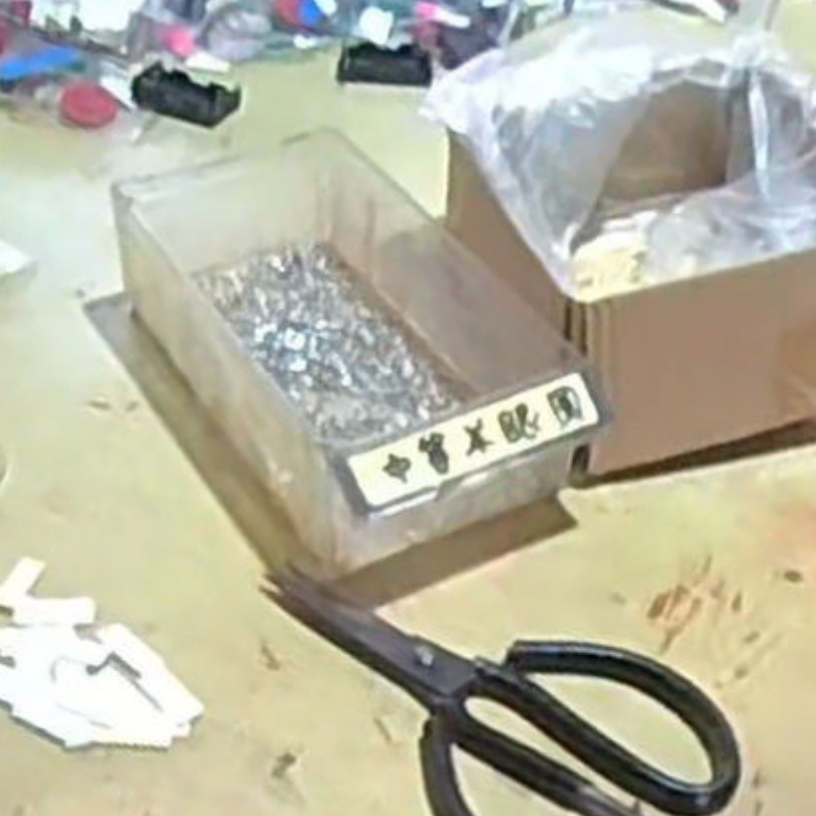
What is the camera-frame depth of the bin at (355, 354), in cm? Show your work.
Opposite edges: (217, 159), (478, 527)
Physical span across the line of sight ~ 20.4 cm
Span in the image = sqrt((478 - 217)**2 + (527 - 159)**2) = 451 px
Focal length ~ 1540 px
Depth = focal length * physical span / span in the image = 1540 * 20.4 / 451 = 69.7 cm
